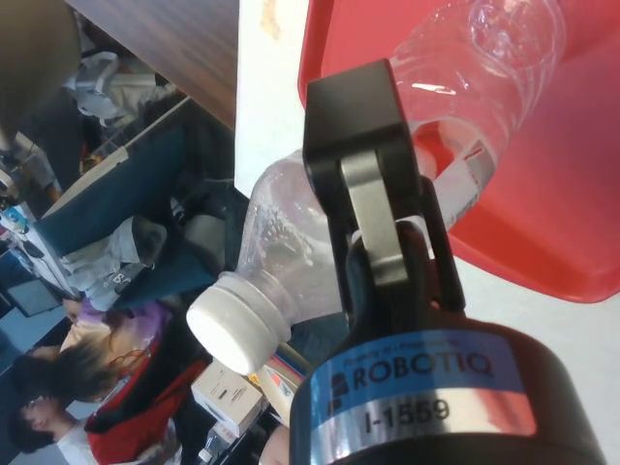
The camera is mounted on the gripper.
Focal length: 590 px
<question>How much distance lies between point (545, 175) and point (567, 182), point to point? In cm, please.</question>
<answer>1.3 cm</answer>
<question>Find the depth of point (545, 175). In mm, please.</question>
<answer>364 mm</answer>
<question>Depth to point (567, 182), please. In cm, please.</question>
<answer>35.8 cm</answer>
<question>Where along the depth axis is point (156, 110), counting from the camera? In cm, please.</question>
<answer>233.7 cm</answer>
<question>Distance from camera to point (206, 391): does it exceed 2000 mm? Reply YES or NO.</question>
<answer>NO</answer>
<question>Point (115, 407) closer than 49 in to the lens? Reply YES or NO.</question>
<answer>NO</answer>
